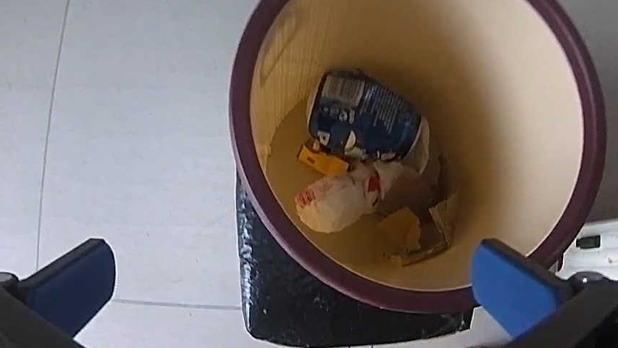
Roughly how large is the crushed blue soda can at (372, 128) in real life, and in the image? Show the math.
Actual size ≈ 10.6 cm
Edge pixels: (314, 92), (410, 152)
Size in pixels = √((410 - 314)² + (152 - 92)²) = 113 px
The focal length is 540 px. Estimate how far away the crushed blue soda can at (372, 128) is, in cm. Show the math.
Depth = focal length · actual size / size in pixels = 540 · 10.6 / 113 = 50.7 cm
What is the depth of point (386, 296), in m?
0.283
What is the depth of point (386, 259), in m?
0.467
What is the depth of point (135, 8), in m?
0.845
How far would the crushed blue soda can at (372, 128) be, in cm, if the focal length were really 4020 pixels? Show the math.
Depth = focal length · actual size / size in pixels = 4020 · 10.6 / 113 = 377.1 cm
